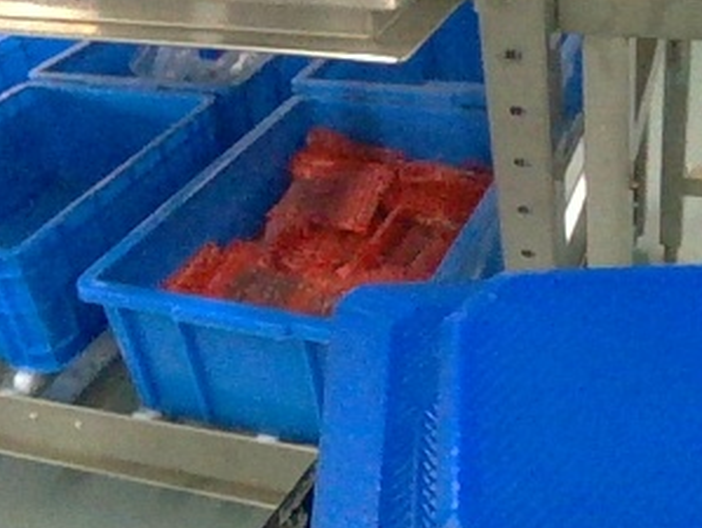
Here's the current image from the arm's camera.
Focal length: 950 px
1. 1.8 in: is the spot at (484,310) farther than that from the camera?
Yes
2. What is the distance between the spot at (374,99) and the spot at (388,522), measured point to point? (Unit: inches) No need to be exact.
Roughly 48 in.
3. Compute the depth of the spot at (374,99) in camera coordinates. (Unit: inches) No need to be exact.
Close to 50 in.
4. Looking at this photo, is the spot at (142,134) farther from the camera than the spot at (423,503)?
Yes
